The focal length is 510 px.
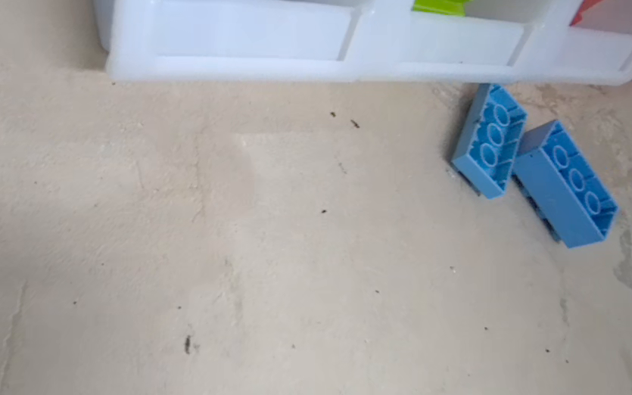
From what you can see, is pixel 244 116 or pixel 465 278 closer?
pixel 244 116

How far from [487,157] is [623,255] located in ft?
0.47

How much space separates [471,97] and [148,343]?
0.836 feet

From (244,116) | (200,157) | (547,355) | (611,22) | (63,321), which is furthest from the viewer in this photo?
(611,22)

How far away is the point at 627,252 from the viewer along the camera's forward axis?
1.359ft

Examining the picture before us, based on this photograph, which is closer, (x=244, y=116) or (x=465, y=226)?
(x=244, y=116)

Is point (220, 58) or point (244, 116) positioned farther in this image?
point (244, 116)

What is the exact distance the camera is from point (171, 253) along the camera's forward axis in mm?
194

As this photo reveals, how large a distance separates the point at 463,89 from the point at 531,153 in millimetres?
52

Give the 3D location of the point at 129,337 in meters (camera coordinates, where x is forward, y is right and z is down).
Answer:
(0.173, -0.067, 0.048)

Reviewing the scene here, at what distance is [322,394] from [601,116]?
328mm

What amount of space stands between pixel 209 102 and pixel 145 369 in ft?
0.37

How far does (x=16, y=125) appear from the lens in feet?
0.55

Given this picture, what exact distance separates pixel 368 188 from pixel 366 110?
0.04 metres

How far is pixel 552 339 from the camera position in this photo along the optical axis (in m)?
0.33

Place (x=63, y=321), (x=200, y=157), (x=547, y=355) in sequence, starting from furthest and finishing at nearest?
(x=547, y=355) → (x=200, y=157) → (x=63, y=321)

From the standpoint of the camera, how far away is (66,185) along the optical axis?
0.17 metres

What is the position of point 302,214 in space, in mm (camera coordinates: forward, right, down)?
(242, -8, 8)

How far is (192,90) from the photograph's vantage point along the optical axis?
223mm

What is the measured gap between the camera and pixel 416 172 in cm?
30.3

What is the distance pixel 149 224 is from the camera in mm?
191

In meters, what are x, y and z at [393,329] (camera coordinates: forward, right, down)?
(0.257, 0.033, 0.059)

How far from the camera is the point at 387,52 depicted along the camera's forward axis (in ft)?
0.81
